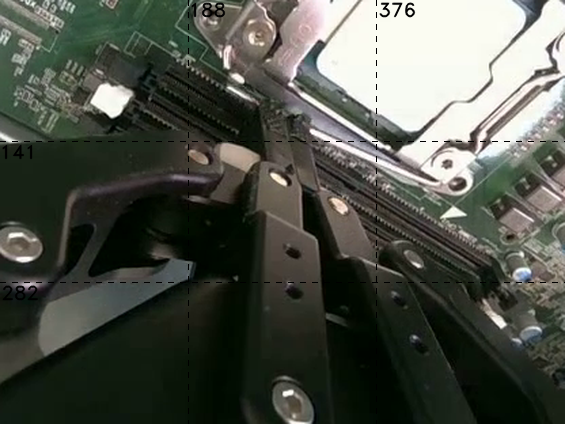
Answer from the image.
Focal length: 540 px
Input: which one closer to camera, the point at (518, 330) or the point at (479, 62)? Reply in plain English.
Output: Weighing the point at (518, 330) against the point at (479, 62) for camera distance, the nearer is the point at (479, 62).
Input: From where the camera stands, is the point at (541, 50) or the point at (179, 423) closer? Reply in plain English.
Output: For the point at (541, 50) versus the point at (179, 423), closer to the camera is the point at (179, 423).
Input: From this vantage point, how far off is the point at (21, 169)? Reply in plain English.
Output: The distance between the lens and the point at (21, 169) is 7.9 centimeters.
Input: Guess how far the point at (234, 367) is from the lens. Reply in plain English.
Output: The depth of the point at (234, 367) is 6.8 centimeters.
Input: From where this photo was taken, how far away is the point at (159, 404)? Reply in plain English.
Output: In this image, the depth of the point at (159, 404) is roughly 6.4 centimeters.
